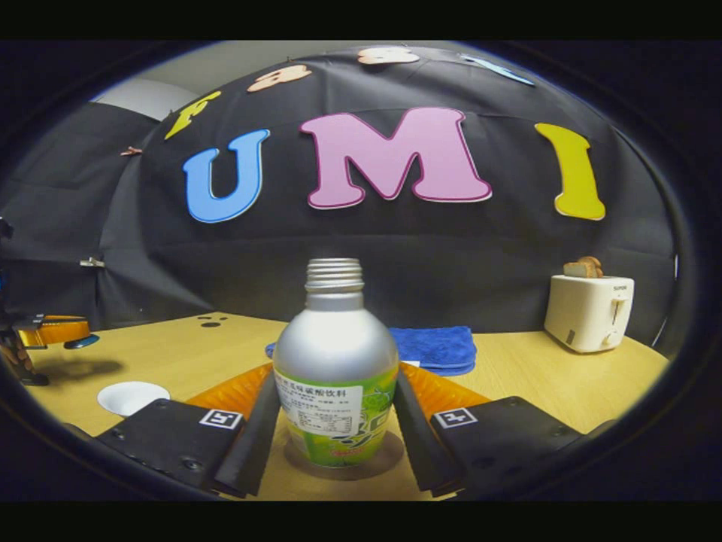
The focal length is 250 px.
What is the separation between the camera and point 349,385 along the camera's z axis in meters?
0.094

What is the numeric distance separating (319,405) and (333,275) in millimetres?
72

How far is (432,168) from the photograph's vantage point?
1.363 feet

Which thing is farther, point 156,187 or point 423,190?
point 156,187

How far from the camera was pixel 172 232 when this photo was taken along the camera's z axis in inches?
23.12

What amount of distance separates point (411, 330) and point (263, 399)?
0.417 m

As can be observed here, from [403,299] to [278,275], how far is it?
0.301 m

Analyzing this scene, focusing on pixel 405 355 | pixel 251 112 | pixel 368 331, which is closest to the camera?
pixel 368 331

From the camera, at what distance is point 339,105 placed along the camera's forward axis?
435 millimetres

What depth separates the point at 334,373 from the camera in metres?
0.093

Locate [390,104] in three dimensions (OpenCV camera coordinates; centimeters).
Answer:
(8.0, -42.4, 40.8)

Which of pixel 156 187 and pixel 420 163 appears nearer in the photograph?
pixel 420 163

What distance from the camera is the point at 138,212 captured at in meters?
0.575

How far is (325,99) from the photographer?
44.0cm

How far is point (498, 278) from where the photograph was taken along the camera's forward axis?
1.407ft

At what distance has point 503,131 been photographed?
1.148 feet

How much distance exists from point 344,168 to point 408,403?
0.486 metres

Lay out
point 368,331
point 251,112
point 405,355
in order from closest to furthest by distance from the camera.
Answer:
1. point 368,331
2. point 405,355
3. point 251,112

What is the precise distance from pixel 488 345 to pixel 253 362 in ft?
1.433

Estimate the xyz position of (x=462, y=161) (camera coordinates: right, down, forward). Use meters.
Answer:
(0.205, -0.244, 0.395)

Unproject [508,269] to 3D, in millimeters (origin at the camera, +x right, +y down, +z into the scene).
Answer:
(300, -5, 418)
